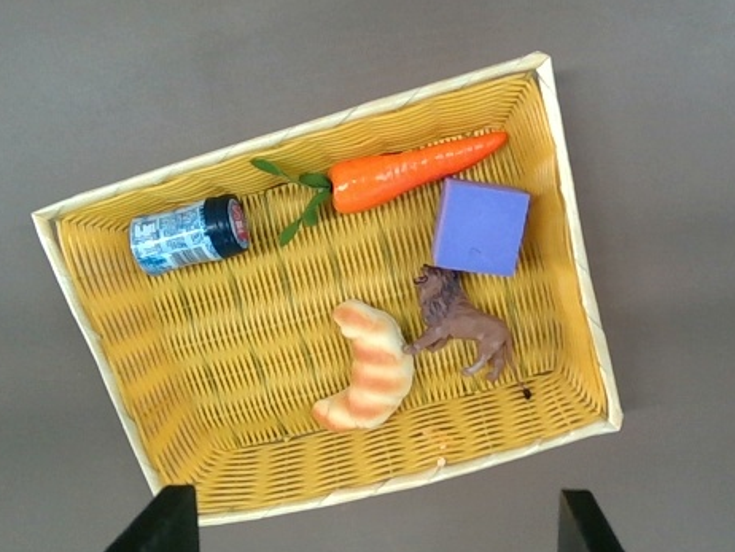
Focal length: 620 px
Q: Before the grasp: does the yellow basket fit within a 0.2 metres grip aperture?
A: nope
Q: Give me the range from the camera to the yellow basket. Round it.
A: 0.53 metres
